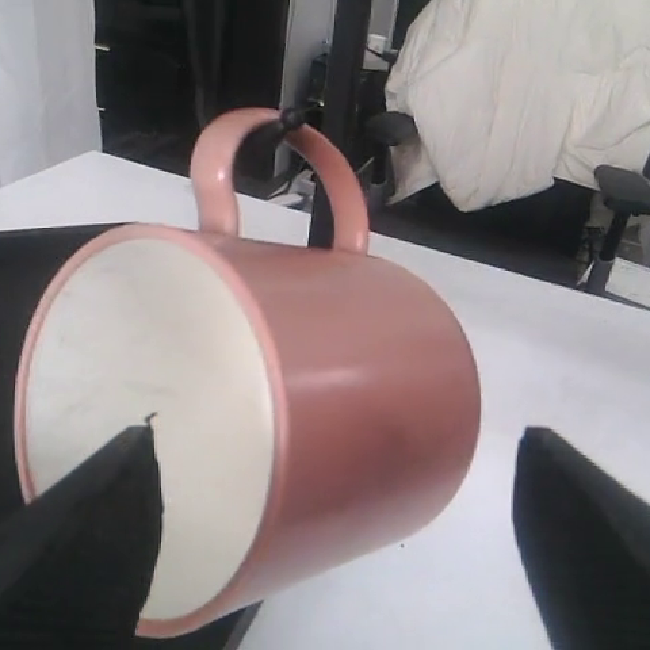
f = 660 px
- how far ahead of the gripper tips is the pink mug at x=362, y=393 along its axis
- ~1.8cm
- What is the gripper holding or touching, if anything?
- Nothing clearly; a mug is between its fingers
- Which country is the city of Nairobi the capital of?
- Kenya
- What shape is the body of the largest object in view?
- A cylinder
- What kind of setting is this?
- It looks like an indoor workspace with a white table and chairs behind it.
